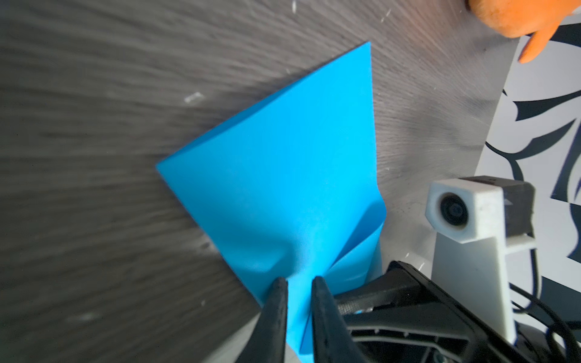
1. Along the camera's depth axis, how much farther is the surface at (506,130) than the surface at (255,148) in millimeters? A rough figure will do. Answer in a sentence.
The depth gap between the surface at (255,148) and the farther surface at (506,130) is 415 mm.
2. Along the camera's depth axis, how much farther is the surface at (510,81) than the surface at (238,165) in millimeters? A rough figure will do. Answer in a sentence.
The depth gap between the surface at (238,165) and the farther surface at (510,81) is 405 mm.
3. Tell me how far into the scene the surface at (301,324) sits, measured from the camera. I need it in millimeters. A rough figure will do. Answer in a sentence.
Relative to the camera, the surface at (301,324) sits at a depth of 114 mm.
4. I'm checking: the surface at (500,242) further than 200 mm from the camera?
No
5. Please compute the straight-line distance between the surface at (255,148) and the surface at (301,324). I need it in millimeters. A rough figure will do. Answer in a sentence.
A straight line from the surface at (255,148) to the surface at (301,324) would be 100 mm long.
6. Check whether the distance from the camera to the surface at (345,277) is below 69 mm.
No
